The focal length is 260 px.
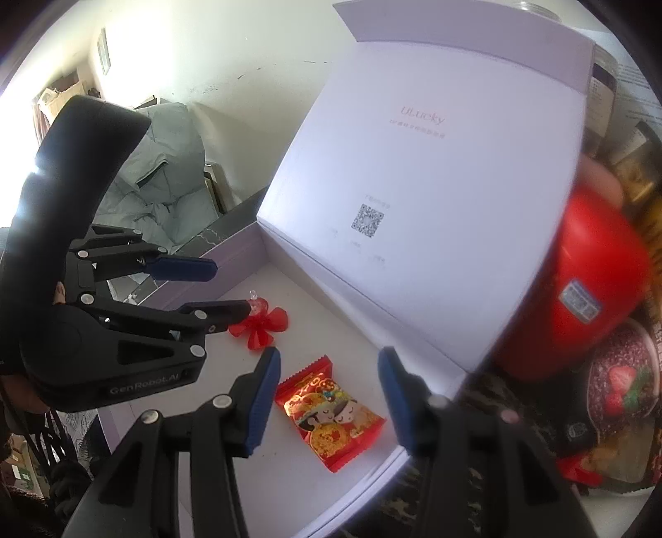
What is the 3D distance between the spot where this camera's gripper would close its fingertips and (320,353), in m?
0.10

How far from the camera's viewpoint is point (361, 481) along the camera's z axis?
159 millimetres

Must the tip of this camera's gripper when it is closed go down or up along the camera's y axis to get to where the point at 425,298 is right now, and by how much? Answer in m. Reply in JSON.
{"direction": "up", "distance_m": 0.028}

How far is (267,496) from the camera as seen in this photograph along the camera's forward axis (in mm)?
151

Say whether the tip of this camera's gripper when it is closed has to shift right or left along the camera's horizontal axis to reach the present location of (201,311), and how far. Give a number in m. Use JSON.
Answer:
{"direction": "left", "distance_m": 0.071}

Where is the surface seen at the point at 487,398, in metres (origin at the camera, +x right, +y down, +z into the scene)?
(0.150, 0.105, 0.190)

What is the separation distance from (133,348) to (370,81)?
11.62 inches

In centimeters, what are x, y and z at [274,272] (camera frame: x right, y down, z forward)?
(-6.4, -1.7, 29.8)

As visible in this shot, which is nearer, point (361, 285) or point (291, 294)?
point (361, 285)

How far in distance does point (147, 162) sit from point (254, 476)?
2.495 feet

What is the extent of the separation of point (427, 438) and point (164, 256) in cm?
20.1

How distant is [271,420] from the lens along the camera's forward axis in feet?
0.64

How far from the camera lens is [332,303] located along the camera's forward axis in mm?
251

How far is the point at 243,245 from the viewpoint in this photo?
0.913 ft

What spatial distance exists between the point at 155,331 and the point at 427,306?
175mm

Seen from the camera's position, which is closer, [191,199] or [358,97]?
[358,97]

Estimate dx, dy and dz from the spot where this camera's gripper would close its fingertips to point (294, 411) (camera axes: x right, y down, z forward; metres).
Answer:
(-0.026, 0.055, 0.041)

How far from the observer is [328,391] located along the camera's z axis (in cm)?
18.0

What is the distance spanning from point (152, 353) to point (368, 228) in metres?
0.18

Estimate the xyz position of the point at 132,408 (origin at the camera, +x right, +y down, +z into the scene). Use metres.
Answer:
(-0.218, 0.135, 0.195)

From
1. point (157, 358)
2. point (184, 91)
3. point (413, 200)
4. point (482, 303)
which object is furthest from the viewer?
point (184, 91)

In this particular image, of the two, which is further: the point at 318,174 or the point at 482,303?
the point at 318,174

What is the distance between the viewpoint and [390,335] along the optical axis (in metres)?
0.21

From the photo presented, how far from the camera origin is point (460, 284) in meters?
0.16

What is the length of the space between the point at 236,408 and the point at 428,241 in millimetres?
164

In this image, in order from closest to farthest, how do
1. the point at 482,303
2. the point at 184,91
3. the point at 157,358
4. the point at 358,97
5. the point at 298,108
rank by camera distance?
the point at 157,358, the point at 482,303, the point at 358,97, the point at 298,108, the point at 184,91

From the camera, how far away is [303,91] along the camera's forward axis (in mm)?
386
